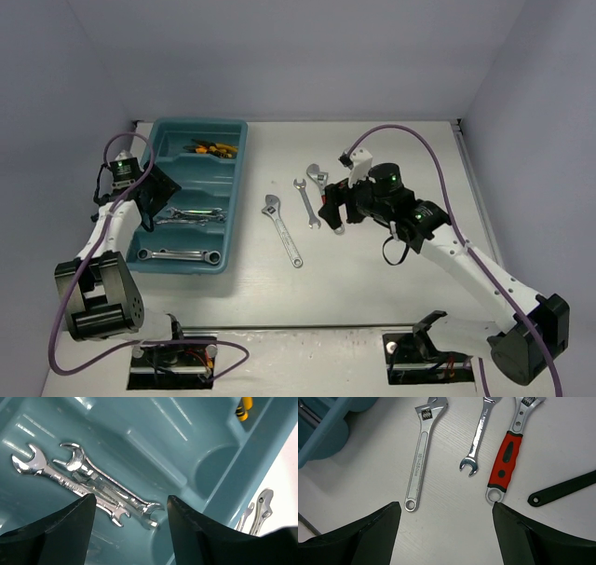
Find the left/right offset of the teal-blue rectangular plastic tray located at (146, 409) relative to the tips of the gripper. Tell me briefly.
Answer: Probably 1.4 cm right.
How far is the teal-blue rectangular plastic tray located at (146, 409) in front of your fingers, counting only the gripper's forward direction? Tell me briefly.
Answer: Approximately 13.5 cm.
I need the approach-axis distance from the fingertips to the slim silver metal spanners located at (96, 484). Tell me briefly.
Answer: 5.6 cm.
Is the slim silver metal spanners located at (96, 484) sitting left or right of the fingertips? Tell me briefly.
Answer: Left.
